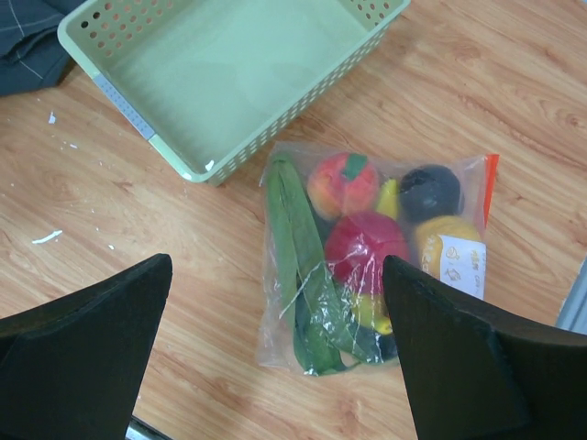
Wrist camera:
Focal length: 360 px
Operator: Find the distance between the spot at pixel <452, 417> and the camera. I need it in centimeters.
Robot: 8.7
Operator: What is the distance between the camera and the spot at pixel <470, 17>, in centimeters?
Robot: 44.7
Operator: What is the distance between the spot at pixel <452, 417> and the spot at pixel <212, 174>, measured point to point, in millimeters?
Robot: 279
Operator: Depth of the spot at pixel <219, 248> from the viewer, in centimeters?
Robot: 40.1
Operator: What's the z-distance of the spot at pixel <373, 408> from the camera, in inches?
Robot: 15.3
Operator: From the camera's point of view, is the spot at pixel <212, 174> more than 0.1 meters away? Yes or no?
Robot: Yes.
